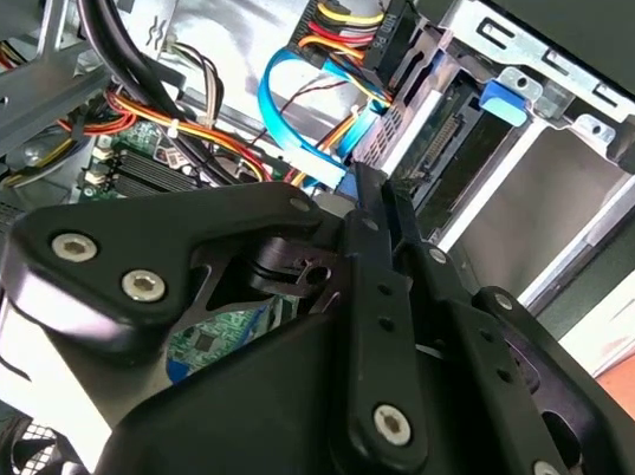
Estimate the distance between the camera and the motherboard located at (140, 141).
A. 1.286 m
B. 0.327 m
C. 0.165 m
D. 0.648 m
B.
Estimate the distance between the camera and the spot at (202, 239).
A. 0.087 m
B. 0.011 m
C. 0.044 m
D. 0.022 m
A.
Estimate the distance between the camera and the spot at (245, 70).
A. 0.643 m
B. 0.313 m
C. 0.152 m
B.
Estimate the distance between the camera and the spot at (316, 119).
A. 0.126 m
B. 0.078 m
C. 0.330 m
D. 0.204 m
C.
